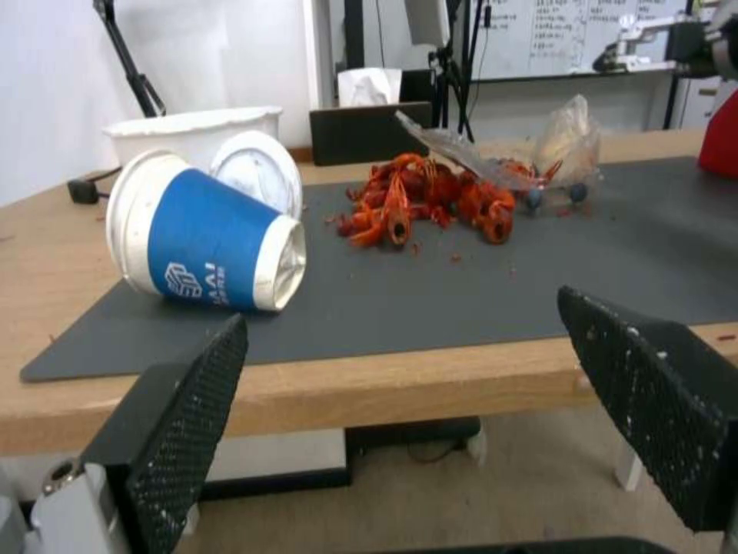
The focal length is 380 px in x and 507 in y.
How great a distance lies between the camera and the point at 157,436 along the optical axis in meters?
0.074

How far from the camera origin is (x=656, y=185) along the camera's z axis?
50.2 centimetres

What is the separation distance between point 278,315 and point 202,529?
39.00 inches

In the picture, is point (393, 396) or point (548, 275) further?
point (548, 275)

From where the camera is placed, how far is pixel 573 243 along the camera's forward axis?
1.183 ft

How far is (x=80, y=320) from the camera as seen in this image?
290 millimetres

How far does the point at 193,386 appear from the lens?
0.283ft

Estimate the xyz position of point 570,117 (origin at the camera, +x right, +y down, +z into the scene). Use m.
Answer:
(0.274, -0.166, 0.502)

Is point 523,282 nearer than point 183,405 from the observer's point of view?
No

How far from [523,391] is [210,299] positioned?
8.65 inches

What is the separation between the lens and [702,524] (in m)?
0.070

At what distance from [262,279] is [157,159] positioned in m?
0.115

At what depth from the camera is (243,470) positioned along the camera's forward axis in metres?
1.111

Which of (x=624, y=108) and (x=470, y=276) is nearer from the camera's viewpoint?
(x=470, y=276)

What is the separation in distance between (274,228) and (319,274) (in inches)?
2.67

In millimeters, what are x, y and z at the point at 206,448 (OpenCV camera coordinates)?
(-40, 31, 92)

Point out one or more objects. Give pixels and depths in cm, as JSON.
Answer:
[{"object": "tipped blue paper cup", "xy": [212, 242], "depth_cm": 26.3}]

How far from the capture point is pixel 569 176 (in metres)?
0.459
